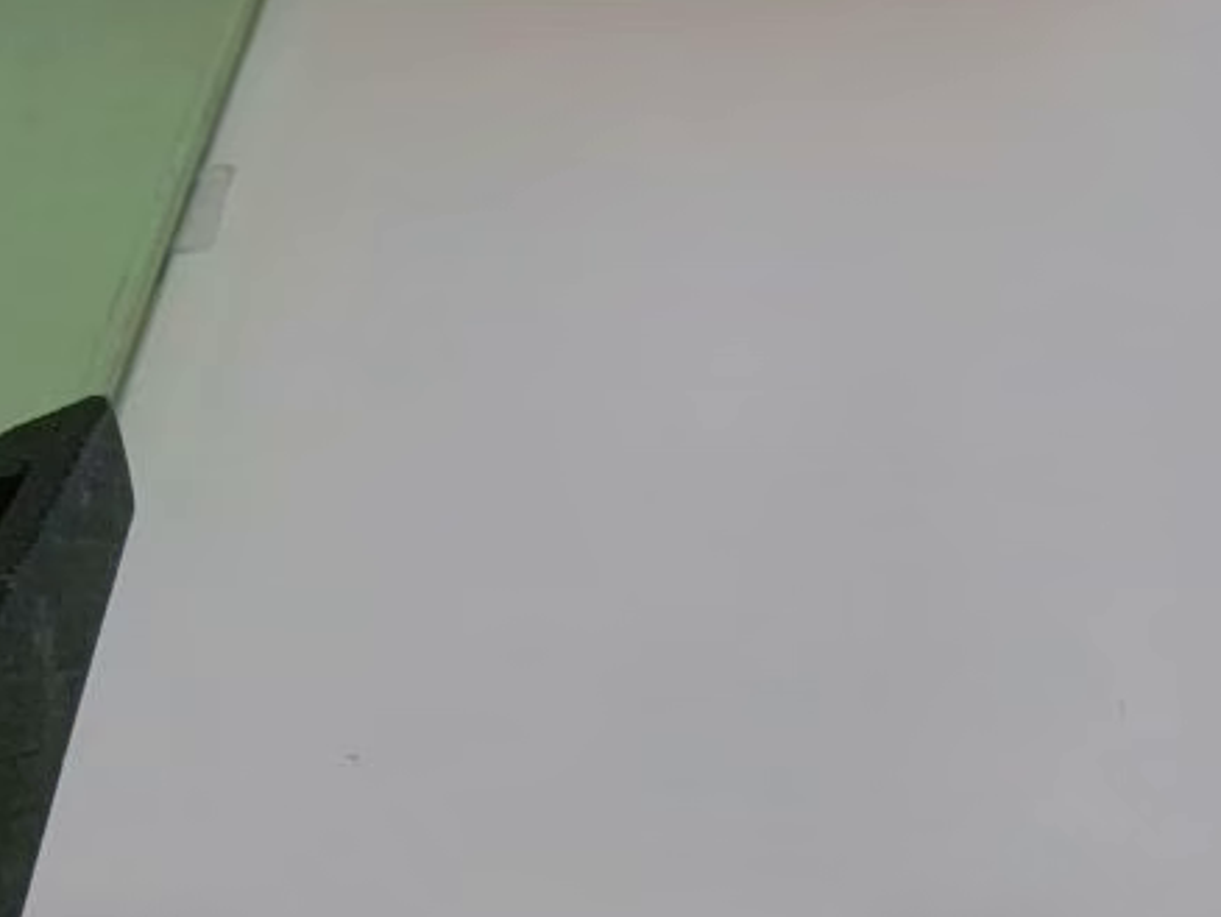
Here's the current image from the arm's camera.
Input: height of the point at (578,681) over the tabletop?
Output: 0 mm
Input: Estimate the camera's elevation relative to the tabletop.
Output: 186 mm
